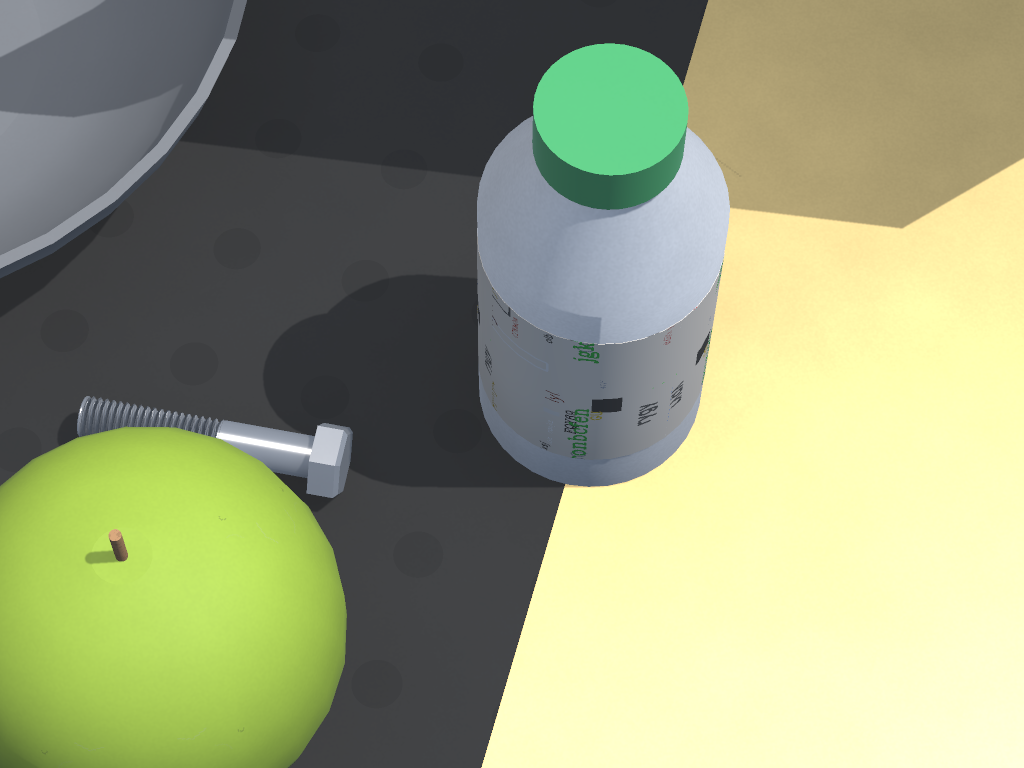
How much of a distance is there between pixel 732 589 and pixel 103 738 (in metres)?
0.15

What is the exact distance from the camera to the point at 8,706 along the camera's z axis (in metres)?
0.51

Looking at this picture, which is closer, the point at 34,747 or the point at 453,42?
the point at 34,747

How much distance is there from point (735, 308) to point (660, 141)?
127mm

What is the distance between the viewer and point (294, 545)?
1.719ft

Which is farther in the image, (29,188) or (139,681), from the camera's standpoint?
(29,188)

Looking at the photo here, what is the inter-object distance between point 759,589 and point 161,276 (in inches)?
6.33

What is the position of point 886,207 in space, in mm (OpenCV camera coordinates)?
(91, -43, 633)

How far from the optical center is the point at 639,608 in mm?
587

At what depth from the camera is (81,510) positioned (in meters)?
0.51

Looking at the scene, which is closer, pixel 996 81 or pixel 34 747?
pixel 34 747

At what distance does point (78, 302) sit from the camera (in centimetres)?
62.0

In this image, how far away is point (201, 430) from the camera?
592 millimetres

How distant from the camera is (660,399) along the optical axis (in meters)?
0.57

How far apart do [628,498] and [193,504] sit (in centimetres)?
12.2

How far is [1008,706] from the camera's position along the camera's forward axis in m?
0.58

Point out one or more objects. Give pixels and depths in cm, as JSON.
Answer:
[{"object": "bolt", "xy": [262, 443], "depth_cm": 59.0}]

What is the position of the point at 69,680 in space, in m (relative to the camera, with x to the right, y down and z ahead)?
(-0.085, 0.057, 0.503)
